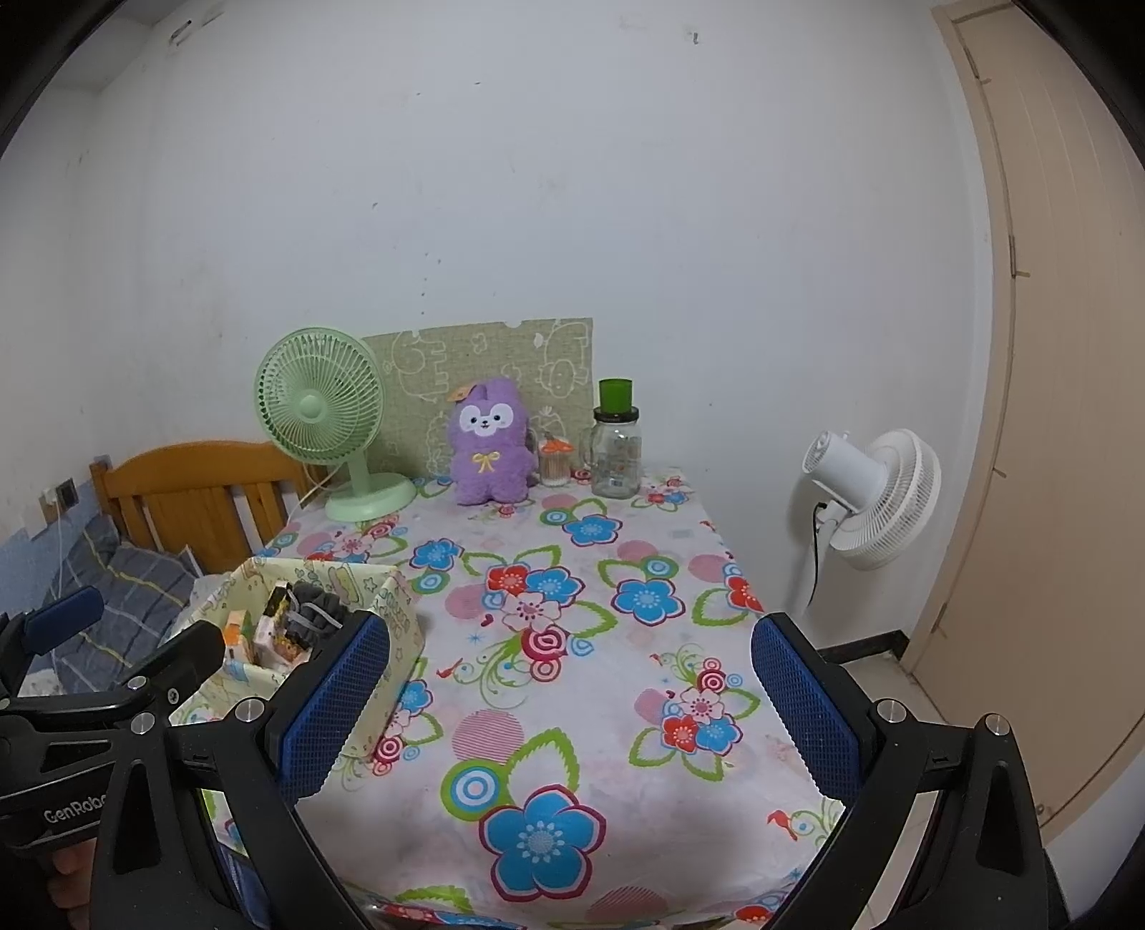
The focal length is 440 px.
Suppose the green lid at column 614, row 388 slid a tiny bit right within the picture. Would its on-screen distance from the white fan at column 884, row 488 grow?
No.
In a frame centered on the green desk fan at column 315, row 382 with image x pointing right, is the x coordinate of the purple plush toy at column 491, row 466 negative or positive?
Positive.
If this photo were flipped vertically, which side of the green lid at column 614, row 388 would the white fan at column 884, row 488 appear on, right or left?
Right.
